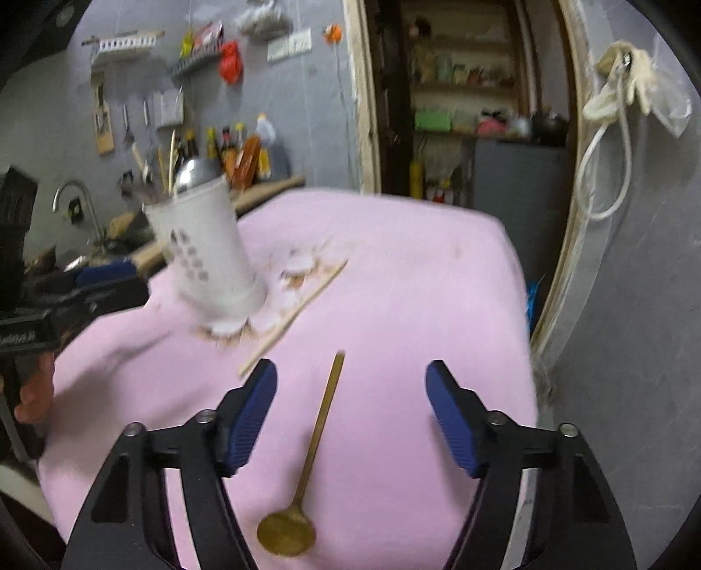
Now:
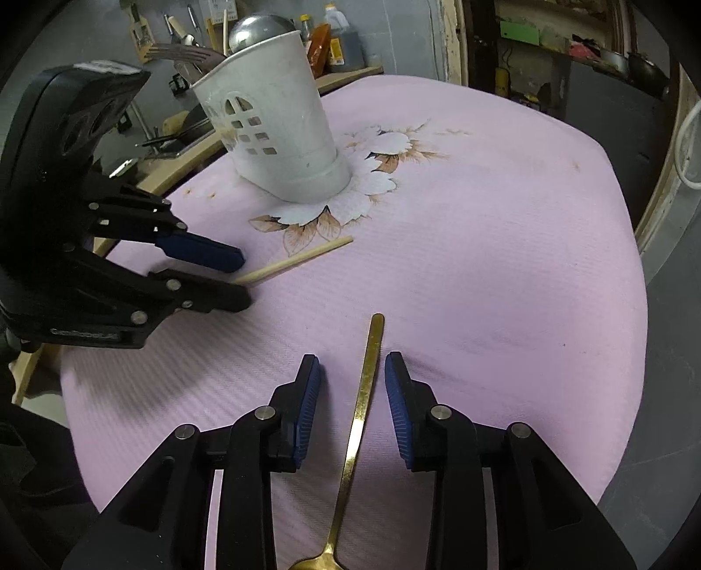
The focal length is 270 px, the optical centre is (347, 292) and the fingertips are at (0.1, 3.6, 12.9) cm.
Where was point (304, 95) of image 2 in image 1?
[228, 233]
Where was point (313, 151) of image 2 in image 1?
[236, 276]
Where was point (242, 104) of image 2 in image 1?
[182, 236]
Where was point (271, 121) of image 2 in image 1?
[204, 251]
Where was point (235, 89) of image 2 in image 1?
[178, 223]
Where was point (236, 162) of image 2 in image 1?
[176, 280]
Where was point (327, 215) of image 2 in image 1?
[248, 327]
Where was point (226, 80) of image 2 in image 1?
[171, 215]
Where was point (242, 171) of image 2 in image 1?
[181, 288]
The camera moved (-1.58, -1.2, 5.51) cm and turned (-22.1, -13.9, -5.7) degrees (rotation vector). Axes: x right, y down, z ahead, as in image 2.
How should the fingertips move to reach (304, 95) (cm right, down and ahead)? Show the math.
Same point in image 1: (228, 233)
Lens distortion: too large to triangulate
Depth: about 14.2 cm
Right of the camera: about -2.9 cm
Down from the camera: about -13.0 cm
Offset = (right, down, depth) - fingertips = (-2.9, -13.0, 14.2) - (0.1, 3.6, 12.9) = (-3.0, -16.6, 1.3) cm
Is that point where the fingertips would close? no
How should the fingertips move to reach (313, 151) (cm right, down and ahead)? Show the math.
Same point in image 1: (236, 276)
Lens distortion: too large to triangulate
Depth: about 17.5 cm
Right of the camera: about -2.5 cm
Down from the camera: about -10.2 cm
Offset = (right, down, depth) - fingertips = (-2.5, -10.2, 17.5) - (0.1, 3.6, 12.9) = (-2.6, -13.8, 4.6) cm
Is that point where the fingertips would close? no
